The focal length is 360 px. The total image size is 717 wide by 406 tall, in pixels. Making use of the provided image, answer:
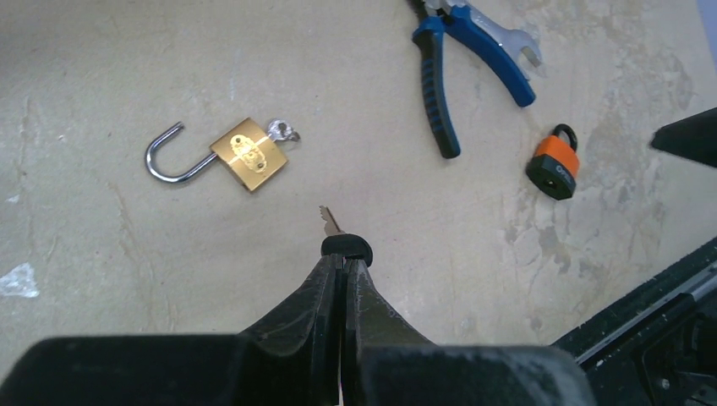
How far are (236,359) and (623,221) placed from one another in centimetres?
44.8

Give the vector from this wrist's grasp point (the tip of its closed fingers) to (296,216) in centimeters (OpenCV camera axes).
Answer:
(-3.7, -1.7, 9.2)

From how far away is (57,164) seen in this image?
0.626 ft

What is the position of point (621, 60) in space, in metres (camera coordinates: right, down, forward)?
(0.293, -0.166, 0.410)

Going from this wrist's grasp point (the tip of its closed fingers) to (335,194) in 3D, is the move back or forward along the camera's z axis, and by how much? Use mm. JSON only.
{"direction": "forward", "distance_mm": 104}

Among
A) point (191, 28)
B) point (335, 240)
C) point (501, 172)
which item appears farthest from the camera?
point (501, 172)

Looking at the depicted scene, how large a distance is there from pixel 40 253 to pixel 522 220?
1.104 feet

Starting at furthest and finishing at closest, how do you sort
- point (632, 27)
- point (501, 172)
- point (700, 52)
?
point (700, 52)
point (632, 27)
point (501, 172)

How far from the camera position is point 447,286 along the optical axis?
282 millimetres

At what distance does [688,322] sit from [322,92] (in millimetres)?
447

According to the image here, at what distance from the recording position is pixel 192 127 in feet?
0.72

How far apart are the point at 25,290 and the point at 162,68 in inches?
5.46

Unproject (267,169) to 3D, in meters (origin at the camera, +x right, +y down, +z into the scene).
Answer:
(-0.059, -0.022, 0.224)

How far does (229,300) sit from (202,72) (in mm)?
142

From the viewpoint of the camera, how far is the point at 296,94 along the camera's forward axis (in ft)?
0.82

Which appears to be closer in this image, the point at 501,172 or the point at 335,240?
the point at 335,240

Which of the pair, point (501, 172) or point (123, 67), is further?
point (501, 172)

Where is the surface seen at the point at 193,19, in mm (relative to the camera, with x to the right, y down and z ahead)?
(-108, -117, 227)

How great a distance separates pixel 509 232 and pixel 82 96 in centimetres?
31.5

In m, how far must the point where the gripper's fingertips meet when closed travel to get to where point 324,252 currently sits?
0.02

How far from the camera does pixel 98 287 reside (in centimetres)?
19.2

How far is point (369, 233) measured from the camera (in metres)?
0.26

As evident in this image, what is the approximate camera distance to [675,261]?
0.41 metres

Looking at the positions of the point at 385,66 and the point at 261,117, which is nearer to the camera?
the point at 261,117

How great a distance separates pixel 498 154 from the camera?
31.8 cm

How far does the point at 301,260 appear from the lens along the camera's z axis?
238 millimetres

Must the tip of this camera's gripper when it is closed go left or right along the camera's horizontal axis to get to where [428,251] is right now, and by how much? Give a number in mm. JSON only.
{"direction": "right", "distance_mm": 57}
